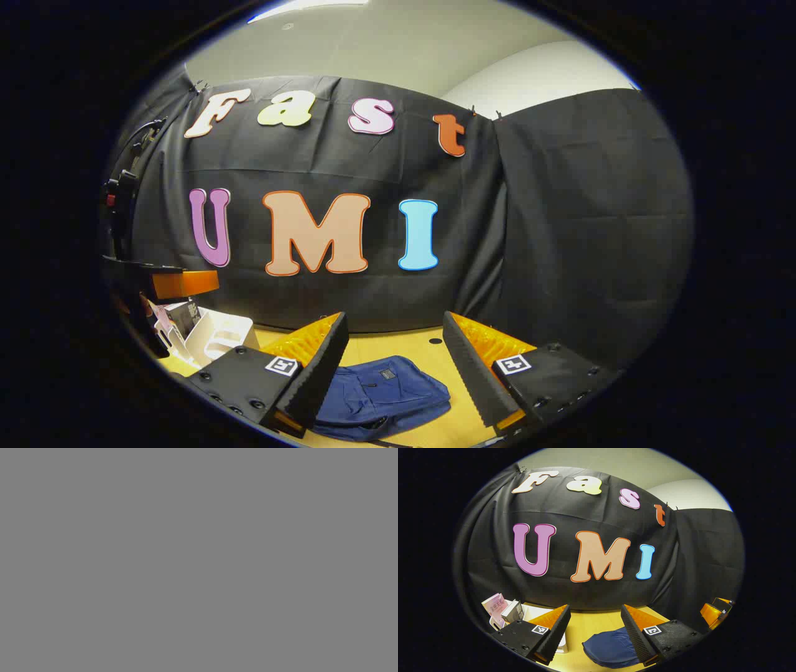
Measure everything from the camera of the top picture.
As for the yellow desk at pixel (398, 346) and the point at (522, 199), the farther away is the point at (522, 199).
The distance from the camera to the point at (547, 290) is 61.0 cm.
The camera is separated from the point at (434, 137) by 77.7 cm.
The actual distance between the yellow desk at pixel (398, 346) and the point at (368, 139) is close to 87.5 cm.
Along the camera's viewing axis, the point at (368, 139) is 68.0 cm out.
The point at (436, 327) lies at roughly 79.3 cm from the camera.
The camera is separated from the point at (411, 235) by 74.1 cm.
